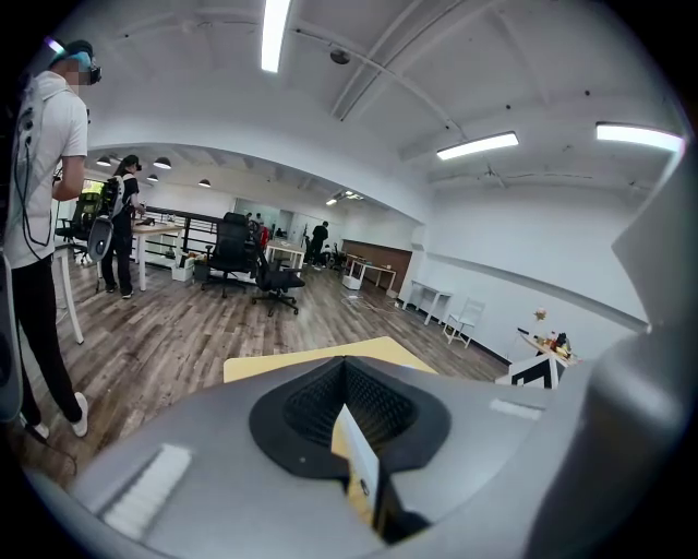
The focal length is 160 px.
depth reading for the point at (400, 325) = 278 centimetres
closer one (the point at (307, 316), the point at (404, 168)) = the point at (307, 316)
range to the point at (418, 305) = 407 centimetres
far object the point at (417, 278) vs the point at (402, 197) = the point at (417, 278)
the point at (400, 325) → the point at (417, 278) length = 178 centimetres
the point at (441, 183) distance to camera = 342 centimetres
